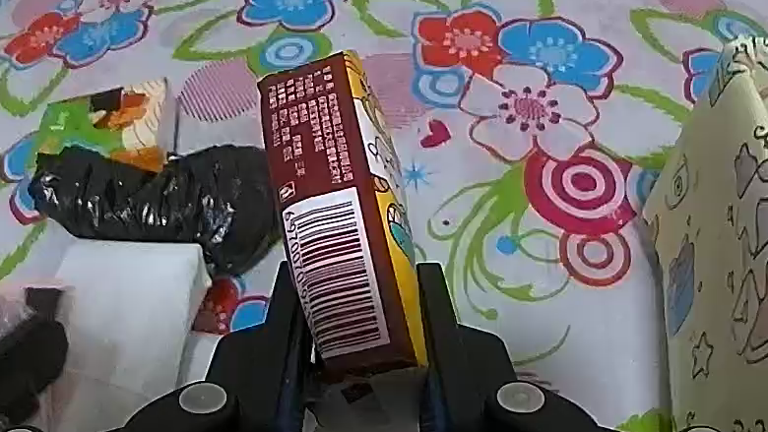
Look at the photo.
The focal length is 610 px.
(1) For my lab report, what is the width of the barcode?
Solution: 1.3 cm.
(2) How far off is the barcode from whoever took this picture?
(1) 10.3 cm
(2) 5.9 cm
Solution: (1)
(3) How far apart, point to point, are the flower-print tablecloth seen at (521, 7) and the barcode seen at (344, 218)?
(1) 55.3 cm
(2) 29.8 cm
Solution: (2)
